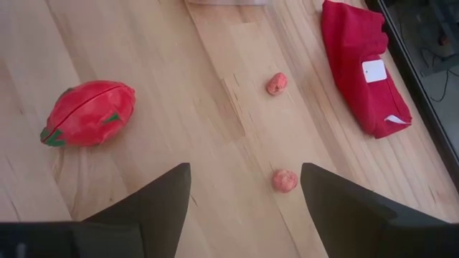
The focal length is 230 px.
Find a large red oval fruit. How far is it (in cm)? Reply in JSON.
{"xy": [93, 110], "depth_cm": 17.1}
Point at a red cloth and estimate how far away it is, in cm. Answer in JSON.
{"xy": [354, 38], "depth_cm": 35.2}
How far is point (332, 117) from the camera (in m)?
0.348
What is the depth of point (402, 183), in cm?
38.8
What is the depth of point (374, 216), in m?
0.062
